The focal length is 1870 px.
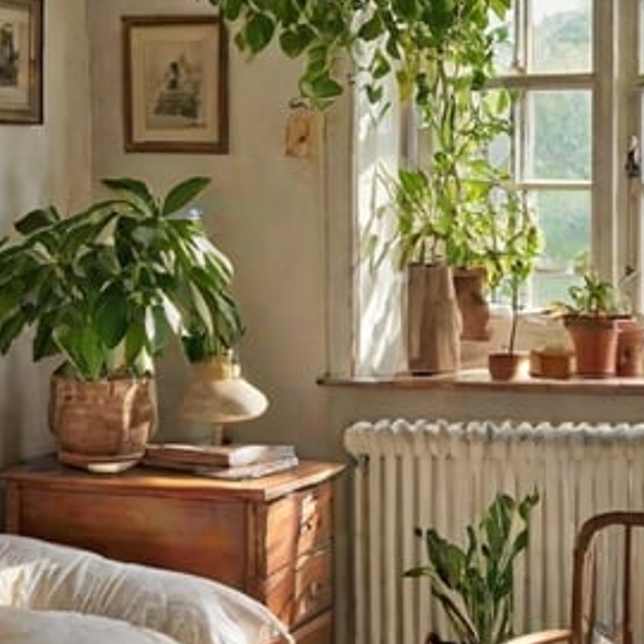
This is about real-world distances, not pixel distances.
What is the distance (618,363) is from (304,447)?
0.83 m

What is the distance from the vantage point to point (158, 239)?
4357mm

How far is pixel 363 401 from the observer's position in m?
4.75

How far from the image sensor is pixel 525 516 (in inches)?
176

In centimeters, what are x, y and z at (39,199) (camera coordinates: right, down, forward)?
(-71, -31, 476)

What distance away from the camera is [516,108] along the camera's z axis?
4.93 meters

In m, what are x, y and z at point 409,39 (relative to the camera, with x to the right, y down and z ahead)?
(0.21, -0.69, 4.54)

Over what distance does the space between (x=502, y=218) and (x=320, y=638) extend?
1.21 meters

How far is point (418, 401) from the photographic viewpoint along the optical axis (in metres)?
4.72

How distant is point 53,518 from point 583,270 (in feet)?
4.86

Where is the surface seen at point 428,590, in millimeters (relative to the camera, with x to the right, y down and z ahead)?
(265, 669, 4640)

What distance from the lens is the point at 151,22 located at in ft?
16.0

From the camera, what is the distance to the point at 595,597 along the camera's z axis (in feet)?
14.3

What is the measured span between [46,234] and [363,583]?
46.6 inches

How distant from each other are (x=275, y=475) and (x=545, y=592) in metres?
0.75

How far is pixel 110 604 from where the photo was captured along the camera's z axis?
3891 millimetres

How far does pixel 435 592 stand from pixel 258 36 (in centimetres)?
139

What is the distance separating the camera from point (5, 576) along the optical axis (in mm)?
3914
